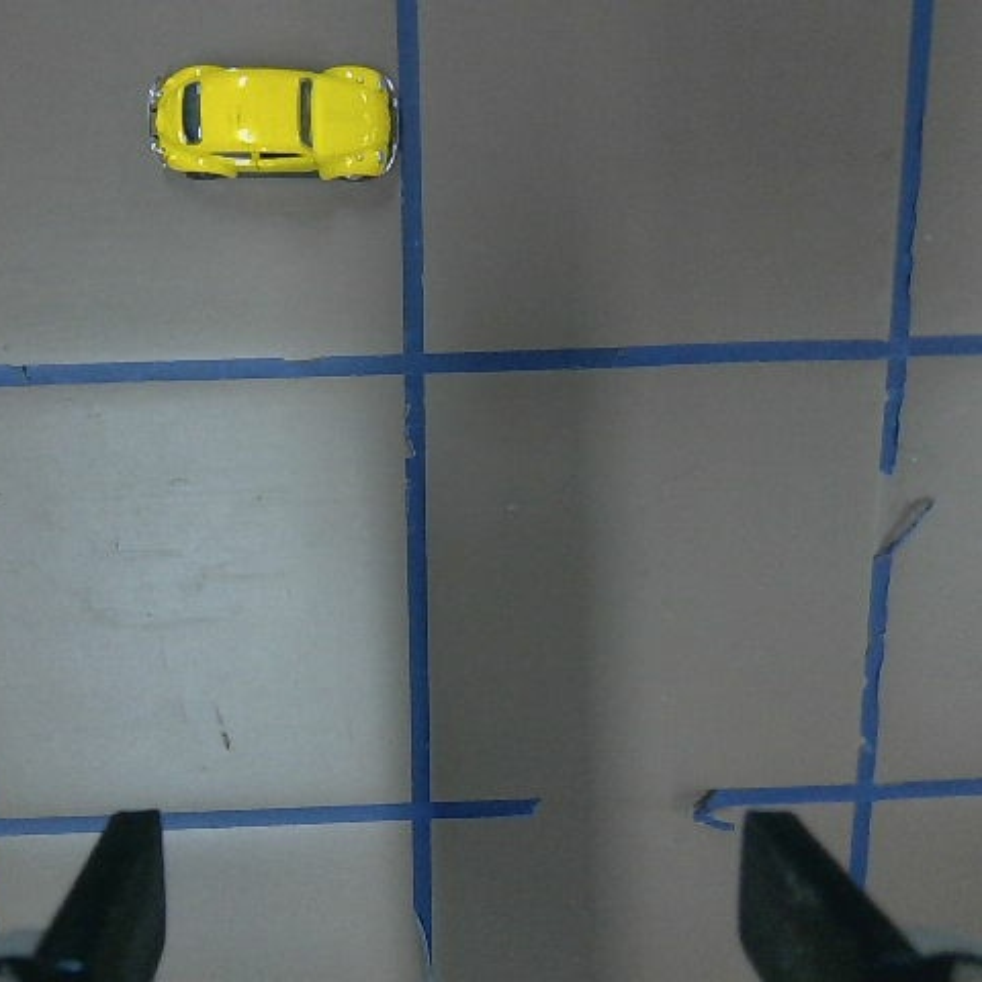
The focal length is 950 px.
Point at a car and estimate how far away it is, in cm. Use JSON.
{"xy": [217, 121], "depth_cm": 41.7}
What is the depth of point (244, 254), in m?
0.46
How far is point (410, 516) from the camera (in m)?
0.48
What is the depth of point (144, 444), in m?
0.47
